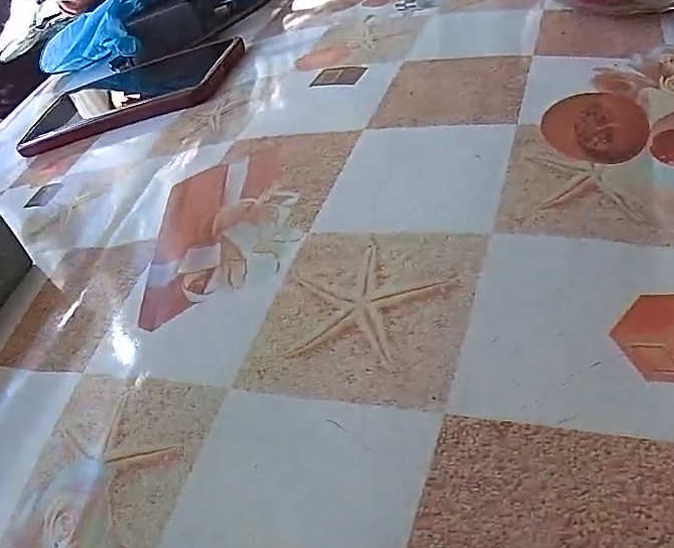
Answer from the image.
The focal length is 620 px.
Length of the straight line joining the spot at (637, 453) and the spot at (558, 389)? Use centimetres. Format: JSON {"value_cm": 2.6}
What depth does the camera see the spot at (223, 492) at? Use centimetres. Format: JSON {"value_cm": 14.9}
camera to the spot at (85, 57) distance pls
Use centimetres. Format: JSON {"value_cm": 46.0}
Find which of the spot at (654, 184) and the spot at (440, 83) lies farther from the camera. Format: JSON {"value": "spot at (440, 83)"}
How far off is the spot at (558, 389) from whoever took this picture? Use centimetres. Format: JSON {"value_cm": 14.1}
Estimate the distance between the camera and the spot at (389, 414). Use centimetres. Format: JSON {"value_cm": 15.1}
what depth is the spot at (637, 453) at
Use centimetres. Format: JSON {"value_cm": 12.3}
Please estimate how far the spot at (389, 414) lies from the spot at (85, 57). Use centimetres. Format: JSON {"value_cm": 43.6}
